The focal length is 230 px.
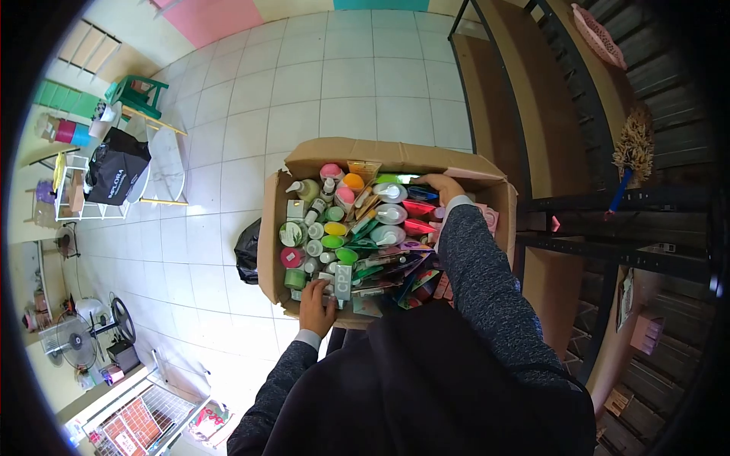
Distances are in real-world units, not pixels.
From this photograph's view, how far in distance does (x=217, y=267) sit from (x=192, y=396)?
4.267ft

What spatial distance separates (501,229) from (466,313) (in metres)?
0.348

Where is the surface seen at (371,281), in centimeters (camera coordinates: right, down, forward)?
(1.1, 10.9, 55.3)

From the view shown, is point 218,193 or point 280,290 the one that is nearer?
point 280,290

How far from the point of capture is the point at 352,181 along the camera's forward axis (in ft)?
1.714

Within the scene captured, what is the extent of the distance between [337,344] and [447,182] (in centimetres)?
72.1

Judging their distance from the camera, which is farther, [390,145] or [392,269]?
[390,145]

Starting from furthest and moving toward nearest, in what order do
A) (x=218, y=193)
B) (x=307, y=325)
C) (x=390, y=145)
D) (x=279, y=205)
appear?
(x=218, y=193) → (x=390, y=145) → (x=279, y=205) → (x=307, y=325)

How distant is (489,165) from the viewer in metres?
0.530

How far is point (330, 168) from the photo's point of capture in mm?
522

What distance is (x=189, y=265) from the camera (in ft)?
3.769

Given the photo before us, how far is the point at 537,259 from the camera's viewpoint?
0.689 m

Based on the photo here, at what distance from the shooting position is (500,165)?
1.113 metres

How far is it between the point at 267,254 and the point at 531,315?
1.758 feet

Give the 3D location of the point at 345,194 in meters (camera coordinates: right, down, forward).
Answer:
(-0.049, -0.094, 0.527)

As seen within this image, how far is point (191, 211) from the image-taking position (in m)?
1.132

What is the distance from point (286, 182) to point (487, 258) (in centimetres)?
46.0

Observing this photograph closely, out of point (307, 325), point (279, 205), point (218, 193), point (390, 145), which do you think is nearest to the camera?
point (307, 325)

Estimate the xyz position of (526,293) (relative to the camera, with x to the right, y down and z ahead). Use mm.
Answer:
(608, 219, 718)

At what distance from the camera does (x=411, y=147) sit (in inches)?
22.88

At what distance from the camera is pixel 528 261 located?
70.1 cm

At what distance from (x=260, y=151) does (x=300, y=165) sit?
2.608 feet
